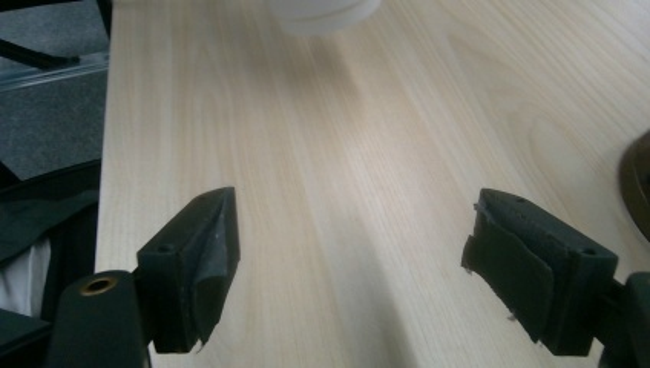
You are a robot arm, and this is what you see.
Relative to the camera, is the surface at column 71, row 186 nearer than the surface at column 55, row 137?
yes
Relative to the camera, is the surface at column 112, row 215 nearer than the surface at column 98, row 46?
yes
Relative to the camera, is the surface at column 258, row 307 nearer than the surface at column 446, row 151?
yes
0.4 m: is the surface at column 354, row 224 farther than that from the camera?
no
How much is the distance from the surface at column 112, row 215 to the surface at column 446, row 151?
0.187 m
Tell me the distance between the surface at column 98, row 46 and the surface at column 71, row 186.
0.971 m
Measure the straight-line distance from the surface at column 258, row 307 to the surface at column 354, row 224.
0.061 m
